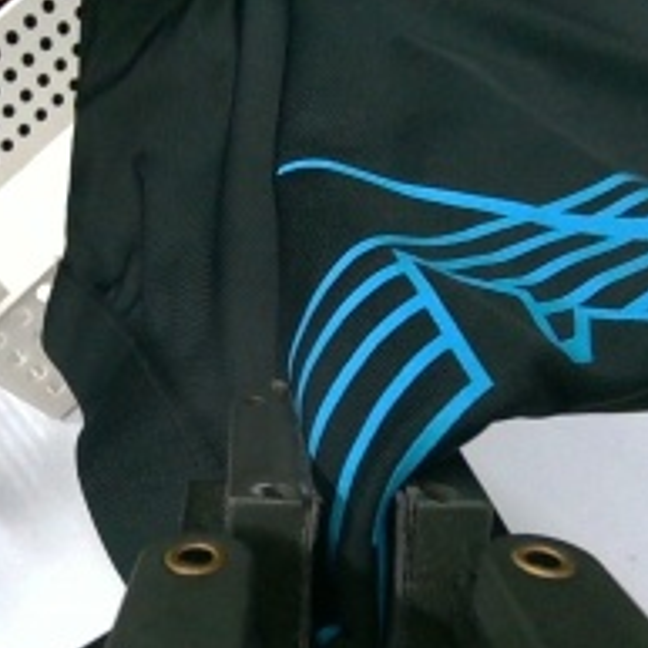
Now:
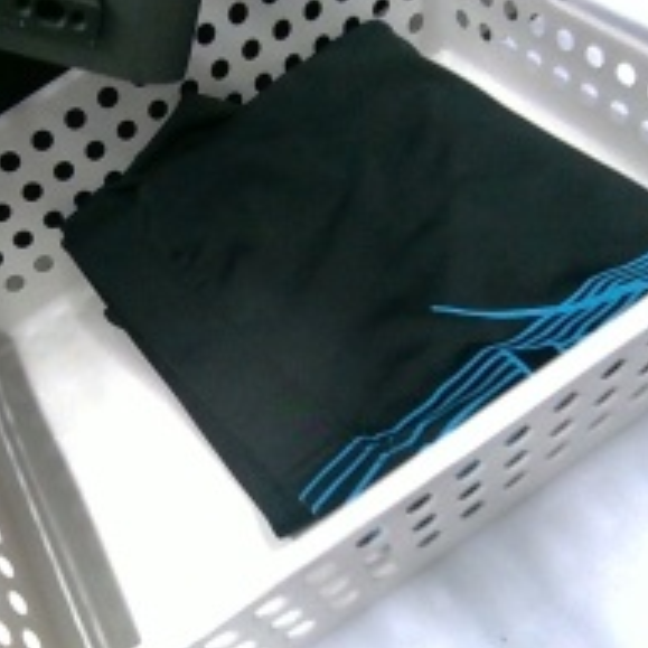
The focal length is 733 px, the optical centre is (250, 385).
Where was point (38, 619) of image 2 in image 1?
hidden
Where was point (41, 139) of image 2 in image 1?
out of view
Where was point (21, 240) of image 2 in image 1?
out of view
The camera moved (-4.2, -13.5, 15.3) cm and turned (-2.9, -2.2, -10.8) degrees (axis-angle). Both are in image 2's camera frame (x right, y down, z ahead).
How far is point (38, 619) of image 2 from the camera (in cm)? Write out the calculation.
Match in image 1: hidden, so can't triangulate
Estimated depth ≈ 24.2 cm
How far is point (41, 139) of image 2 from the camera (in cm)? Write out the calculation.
Match in image 1: out of view, so can't triangulate
Estimated depth ≈ 28.1 cm
